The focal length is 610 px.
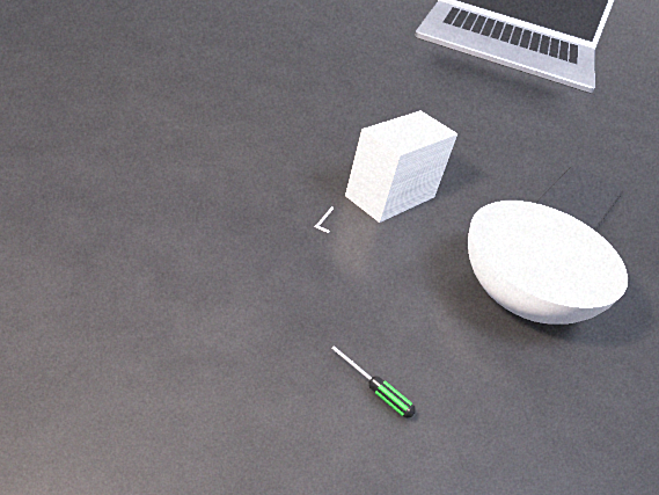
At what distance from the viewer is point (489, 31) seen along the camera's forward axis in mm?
1180

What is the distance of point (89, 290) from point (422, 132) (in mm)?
368

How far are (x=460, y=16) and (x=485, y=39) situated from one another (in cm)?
10.7

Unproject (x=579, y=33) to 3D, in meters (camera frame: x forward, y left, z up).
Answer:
(1.232, -0.505, 0.433)

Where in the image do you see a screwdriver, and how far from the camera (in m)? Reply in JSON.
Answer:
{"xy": [385, 391], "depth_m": 0.478}

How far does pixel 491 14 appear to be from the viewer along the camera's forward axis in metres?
1.259

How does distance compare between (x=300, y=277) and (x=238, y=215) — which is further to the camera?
(x=238, y=215)

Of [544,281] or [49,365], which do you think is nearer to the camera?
[49,365]

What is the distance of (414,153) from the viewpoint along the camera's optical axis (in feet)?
2.057

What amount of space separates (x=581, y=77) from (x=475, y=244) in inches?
26.84

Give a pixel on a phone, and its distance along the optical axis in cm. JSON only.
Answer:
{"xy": [581, 196], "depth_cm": 77.4}

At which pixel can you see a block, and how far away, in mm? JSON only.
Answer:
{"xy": [398, 165], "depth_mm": 620}

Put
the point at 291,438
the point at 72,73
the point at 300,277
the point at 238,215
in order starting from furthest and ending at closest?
1. the point at 72,73
2. the point at 238,215
3. the point at 300,277
4. the point at 291,438

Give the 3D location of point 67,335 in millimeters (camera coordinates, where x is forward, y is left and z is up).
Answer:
(476, 203, -68)

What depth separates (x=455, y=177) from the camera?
0.766m

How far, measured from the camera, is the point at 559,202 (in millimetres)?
753

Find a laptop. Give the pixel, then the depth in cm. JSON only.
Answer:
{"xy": [526, 19], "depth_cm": 124.8}

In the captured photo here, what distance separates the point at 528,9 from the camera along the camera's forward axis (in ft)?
4.089

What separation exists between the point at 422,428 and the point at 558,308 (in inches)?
6.44

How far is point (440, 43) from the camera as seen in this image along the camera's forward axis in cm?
110.5

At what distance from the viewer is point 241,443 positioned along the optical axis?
0.434 meters
